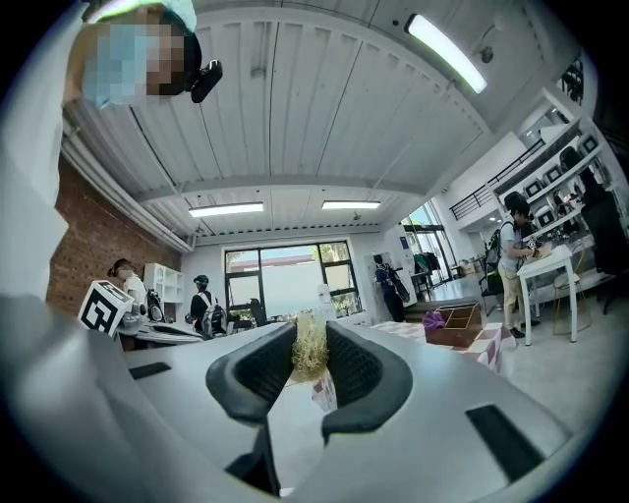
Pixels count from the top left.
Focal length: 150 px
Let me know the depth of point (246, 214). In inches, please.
roughly 115.8 in

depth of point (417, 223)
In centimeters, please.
roughly 486.0 cm

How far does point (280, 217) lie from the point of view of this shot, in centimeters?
roughly 333.0 cm

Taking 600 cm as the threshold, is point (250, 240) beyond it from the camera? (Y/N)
N

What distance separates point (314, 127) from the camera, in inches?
roughly 58.5 in

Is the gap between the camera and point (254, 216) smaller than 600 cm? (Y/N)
Y

